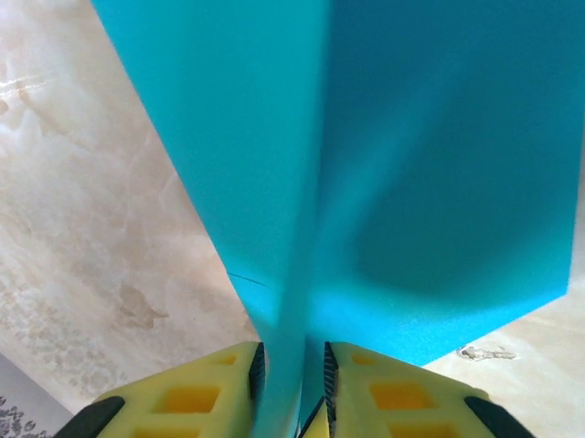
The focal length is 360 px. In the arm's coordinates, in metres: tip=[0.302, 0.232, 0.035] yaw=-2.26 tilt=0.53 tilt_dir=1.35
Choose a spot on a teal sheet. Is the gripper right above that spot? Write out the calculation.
Teal sheet: at (375, 154)
Going straight down, the gripper lands at: (331, 293)
Offset right in the picture ≈ 0.006 m
Offset up in the picture ≈ 0.048 m
Picture right, in the arm's axes = (cos(yaw), sin(yaw)) = (cos(-2.26), sin(-2.26)) = (-0.636, -0.772)
Picture up, in the arm's axes = (-sin(yaw), cos(yaw)) = (0.772, -0.636)
Move = offset right × picture right + offset up × picture up = 0.006 × (-0.636, -0.772) + 0.048 × (0.772, -0.636) = (0.033, -0.035) m
New position = tip + move = (0.302, 0.232) + (0.033, -0.035) = (0.335, 0.197) m
Length of the move = √(0.033² + (-0.035)²) = 0.048 m
Lined up (within 0.02 m)? 0.048 ≥ 0.02, so no
